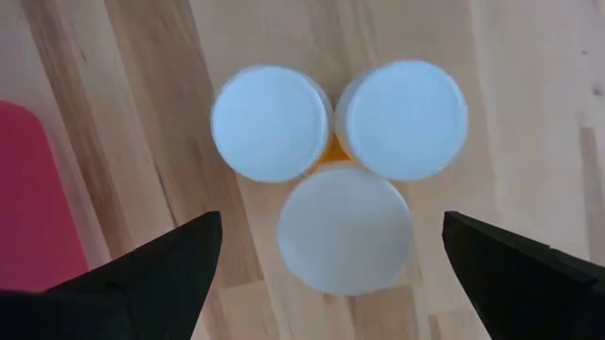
(1) Exercise: find the lateral displacement from the fingertips to the white cap at x=271, y=111.
a: right 21 mm
b: left 21 mm
Solution: b
(2) In the wrist-mounted camera's picture, how far above or below the tool's aim does the white cap at x=271, y=111 appear?
a: up 40 mm
b: down 40 mm
Solution: a
(3) Along the viewing direction, how far away is the white cap at x=271, y=111?
a: 91 mm
b: 141 mm
Solution: a
